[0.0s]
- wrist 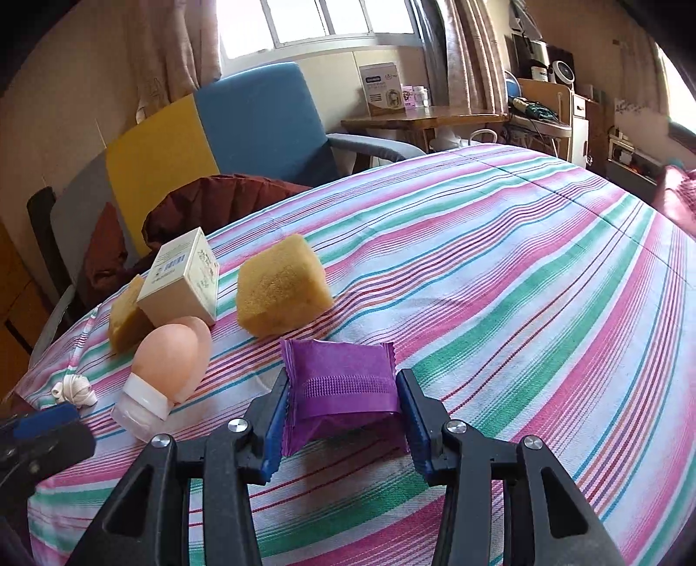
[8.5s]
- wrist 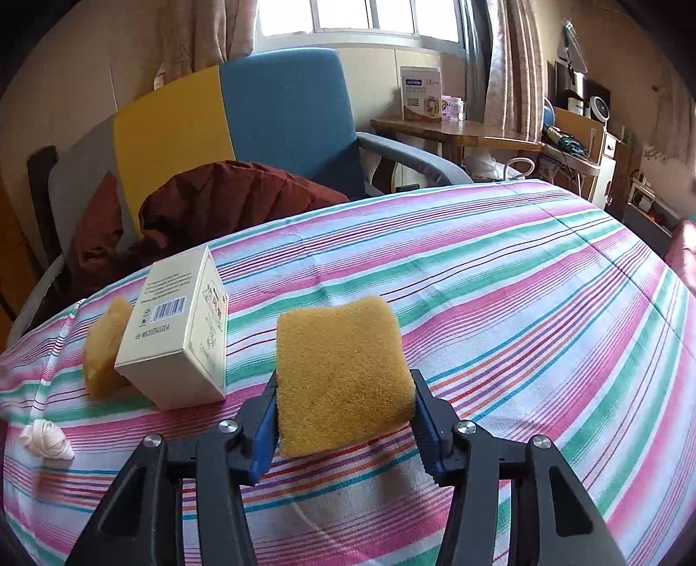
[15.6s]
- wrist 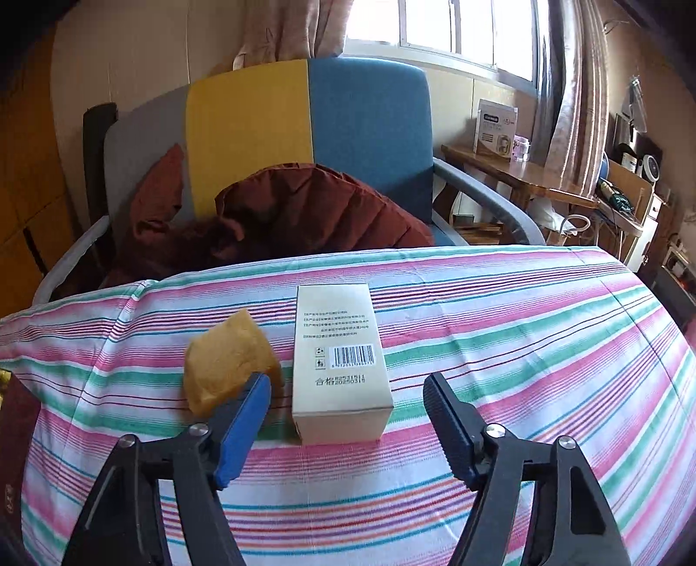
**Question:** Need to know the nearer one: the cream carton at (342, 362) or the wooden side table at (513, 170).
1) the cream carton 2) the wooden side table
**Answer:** 1) the cream carton

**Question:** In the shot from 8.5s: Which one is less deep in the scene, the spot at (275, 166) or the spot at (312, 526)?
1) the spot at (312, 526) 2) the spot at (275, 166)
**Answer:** 1) the spot at (312, 526)

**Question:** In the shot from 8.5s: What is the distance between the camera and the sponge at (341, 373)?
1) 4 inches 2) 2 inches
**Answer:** 1) 4 inches

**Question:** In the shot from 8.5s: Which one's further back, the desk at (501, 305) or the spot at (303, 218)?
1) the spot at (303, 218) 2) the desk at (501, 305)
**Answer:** 1) the spot at (303, 218)

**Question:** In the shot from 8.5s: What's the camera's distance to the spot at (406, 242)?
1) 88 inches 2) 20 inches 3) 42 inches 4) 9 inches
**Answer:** 4) 9 inches

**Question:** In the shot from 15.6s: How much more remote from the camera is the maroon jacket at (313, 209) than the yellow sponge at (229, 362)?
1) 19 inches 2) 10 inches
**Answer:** 2) 10 inches

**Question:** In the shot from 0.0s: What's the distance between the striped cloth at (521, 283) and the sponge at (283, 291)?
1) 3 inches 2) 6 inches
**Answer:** 2) 6 inches

